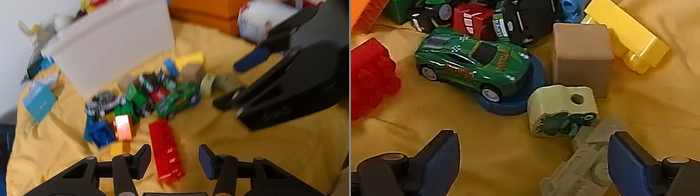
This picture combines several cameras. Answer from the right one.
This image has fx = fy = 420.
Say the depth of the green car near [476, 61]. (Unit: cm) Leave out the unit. 20.3
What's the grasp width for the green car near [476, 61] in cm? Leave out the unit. 2.7
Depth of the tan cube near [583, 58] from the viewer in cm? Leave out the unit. 20.4
